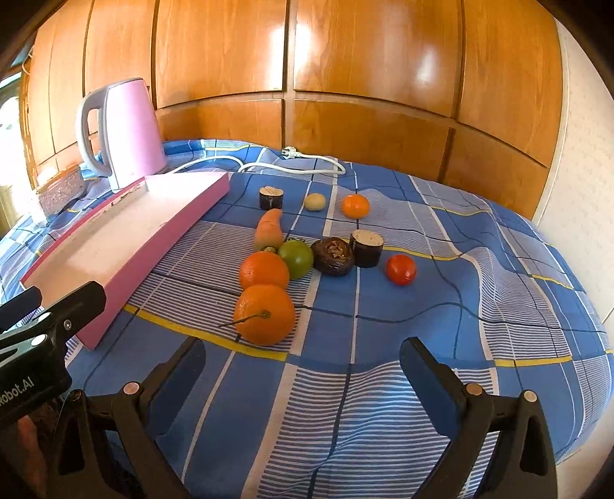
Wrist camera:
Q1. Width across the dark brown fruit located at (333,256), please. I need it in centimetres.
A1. About 3.6 cm.

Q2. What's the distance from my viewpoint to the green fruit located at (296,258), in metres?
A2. Its depth is about 0.195 m.

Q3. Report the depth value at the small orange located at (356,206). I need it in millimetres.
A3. Depth: 292 mm.

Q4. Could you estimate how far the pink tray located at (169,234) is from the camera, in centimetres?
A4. Close to 21.5 cm.

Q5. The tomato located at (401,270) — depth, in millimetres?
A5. Estimated at 202 mm.

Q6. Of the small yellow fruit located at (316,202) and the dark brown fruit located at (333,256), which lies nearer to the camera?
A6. That's the dark brown fruit.

